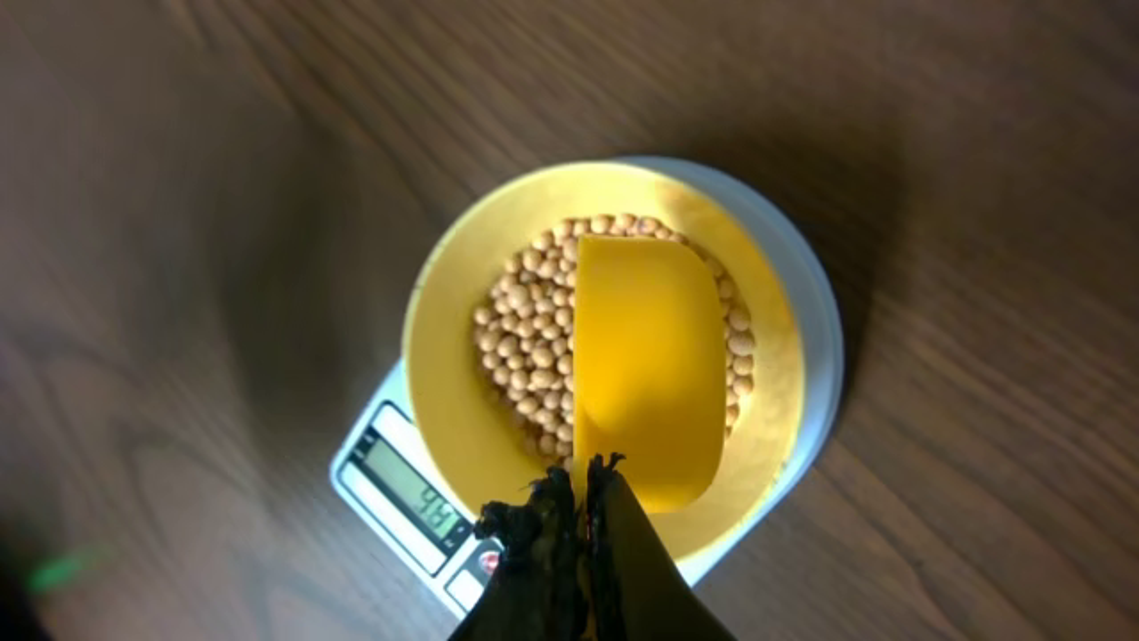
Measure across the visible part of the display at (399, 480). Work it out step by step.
True size ≈ 5.1 cm
Opposite edges: (370, 450), (449, 530)
Size in the image = √((449 - 370)² + (530 - 450)²) = 112 px
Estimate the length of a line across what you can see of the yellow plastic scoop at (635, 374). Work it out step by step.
True size ≈ 3.1 cm
Opposite edges: (575, 374), (723, 374)
Size in the image = 723 - 575 = 148 px
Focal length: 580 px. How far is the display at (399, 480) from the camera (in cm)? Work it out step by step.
Distance from the camera = focal length · true size / size in the image = 580 · 5.1 / 112 = 26.4 cm
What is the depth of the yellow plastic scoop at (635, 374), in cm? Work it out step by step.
Distance from the camera = focal length · true size / size in the image = 580 · 3.1 / 148 = 12.1 cm
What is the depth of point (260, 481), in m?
0.306
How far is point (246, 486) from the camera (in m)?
0.309
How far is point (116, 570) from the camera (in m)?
0.341
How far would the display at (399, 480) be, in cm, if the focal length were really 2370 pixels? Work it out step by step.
Distance from the camera = focal length · true size / size in the image = 2370 · 5.1 / 112 = 107.9 cm
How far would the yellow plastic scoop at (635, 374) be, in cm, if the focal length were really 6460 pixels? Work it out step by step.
Distance from the camera = focal length · true size / size in the image = 6460 · 3.1 / 148 = 135.3 cm
